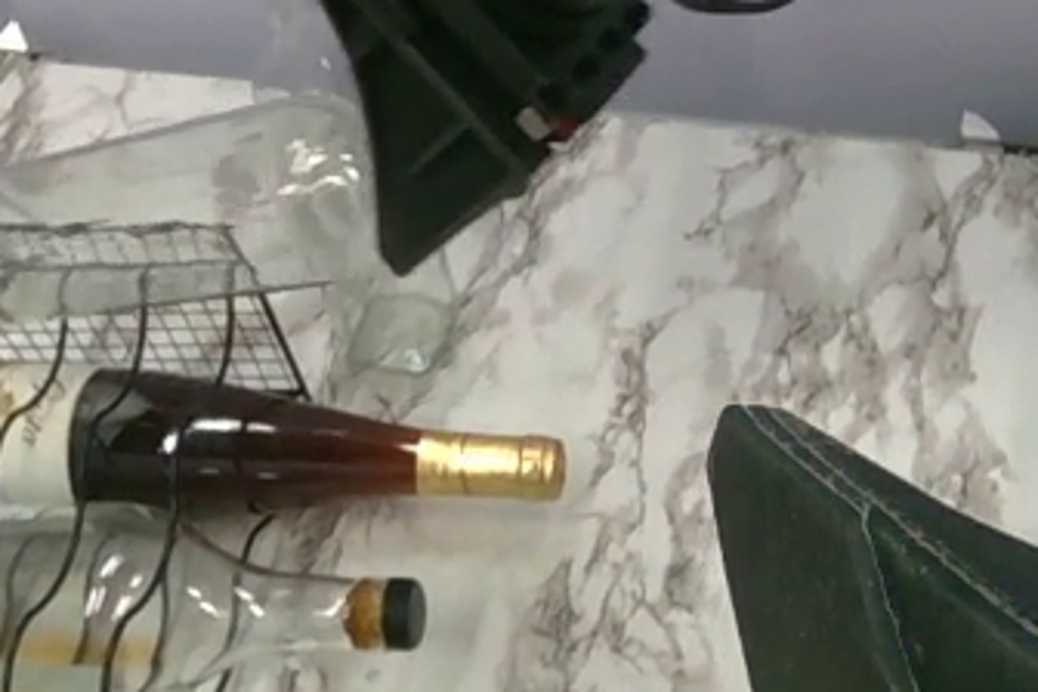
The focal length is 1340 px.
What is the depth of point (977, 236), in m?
0.68
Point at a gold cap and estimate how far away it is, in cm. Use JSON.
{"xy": [502, 468], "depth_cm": 58.2}
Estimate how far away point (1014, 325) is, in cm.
64.0
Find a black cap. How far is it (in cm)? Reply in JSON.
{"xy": [403, 600], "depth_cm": 52.5}
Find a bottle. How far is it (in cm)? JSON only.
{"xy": [230, 610], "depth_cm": 56.4}
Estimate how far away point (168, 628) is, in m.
0.58
